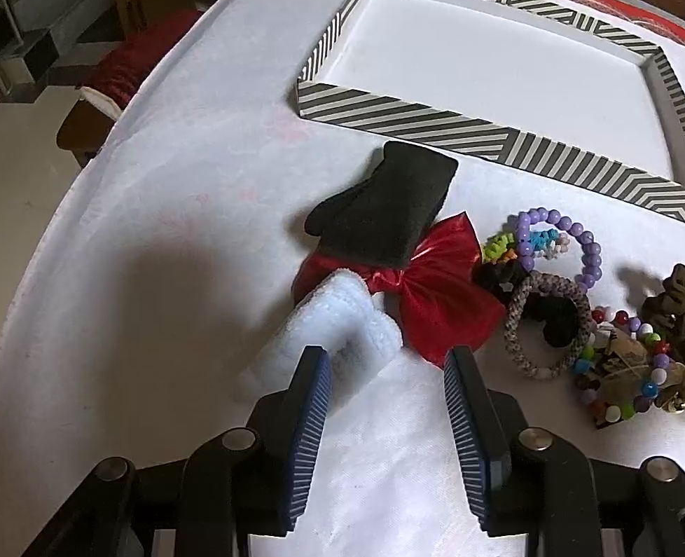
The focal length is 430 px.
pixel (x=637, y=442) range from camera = 0.20 m.
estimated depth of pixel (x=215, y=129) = 0.30 m.
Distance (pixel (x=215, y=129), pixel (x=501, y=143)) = 0.21 m.
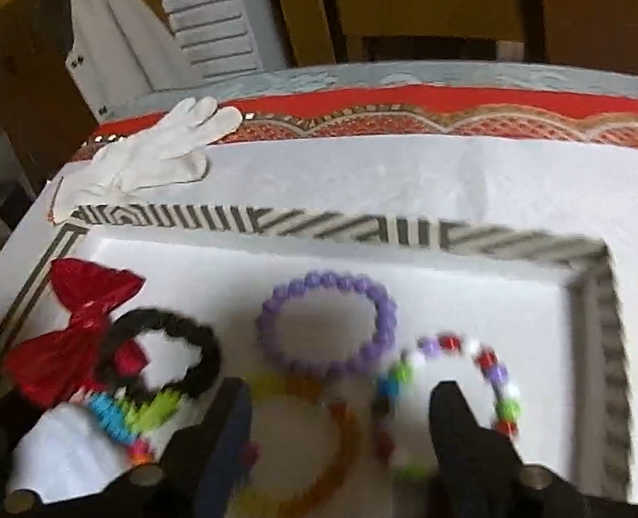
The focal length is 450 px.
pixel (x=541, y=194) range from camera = 0.25 m.
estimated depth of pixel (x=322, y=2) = 0.79 m.
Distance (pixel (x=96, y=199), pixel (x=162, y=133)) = 0.09 m.
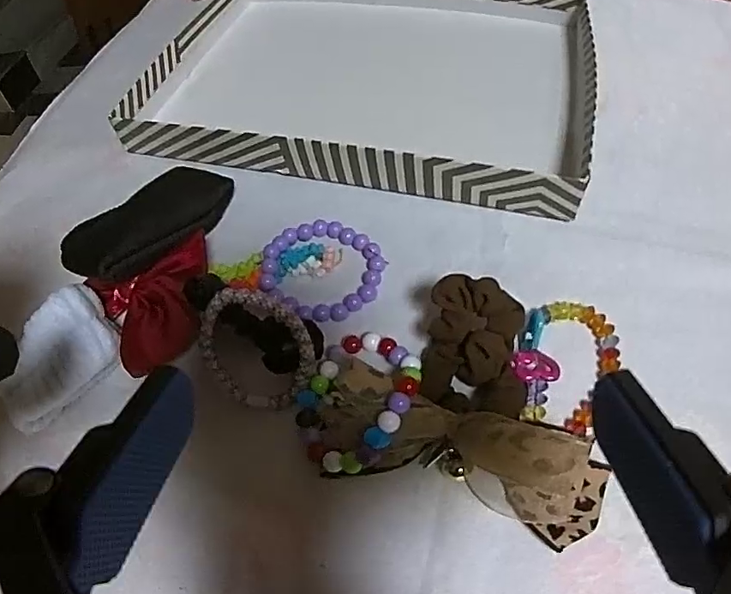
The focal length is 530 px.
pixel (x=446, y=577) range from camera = 0.21 m.
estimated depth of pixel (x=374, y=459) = 0.22 m.
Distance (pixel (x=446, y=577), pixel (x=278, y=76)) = 0.37 m.
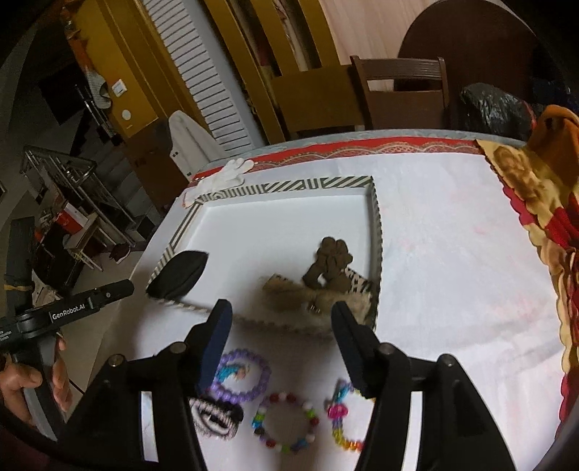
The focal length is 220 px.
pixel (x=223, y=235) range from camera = 0.37 m.
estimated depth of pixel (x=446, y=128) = 0.61 m.
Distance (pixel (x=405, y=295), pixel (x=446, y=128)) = 0.86 m.
